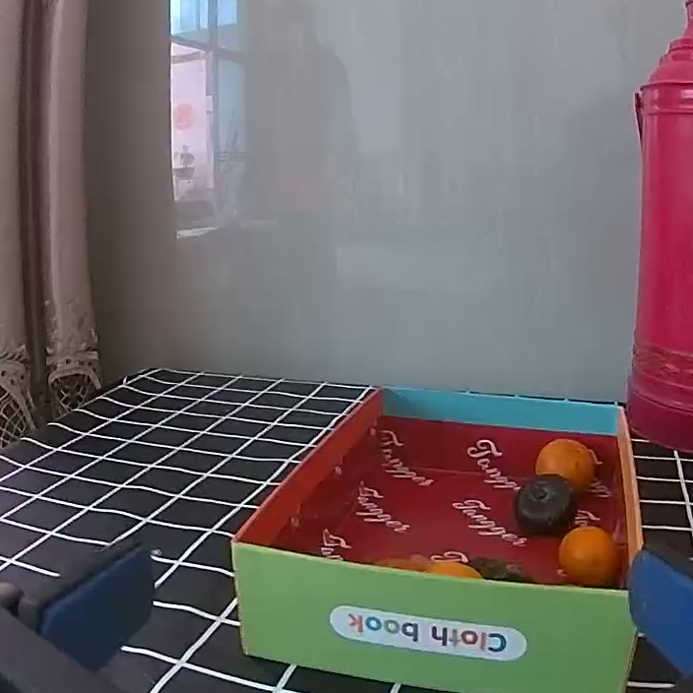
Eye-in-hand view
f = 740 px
> Which side of the image would the dark round fruit near <546, 505> move toward on its way to the shallow colourful cardboard box near <413, 638>, the left or the right?
left
> In this photo, would you say the shallow colourful cardboard box near <413, 638> is down or up from the dark round fruit near <546, 505>?
down
> The shallow colourful cardboard box near <413, 638> is fixed. To meet it, should the dark round fruit near <546, 505> go farther from the camera or closer to the camera? Reply with one of those two words.
closer
> Is the width of the dark round fruit near <546, 505> smaller than 2 cm? Yes or no?
no
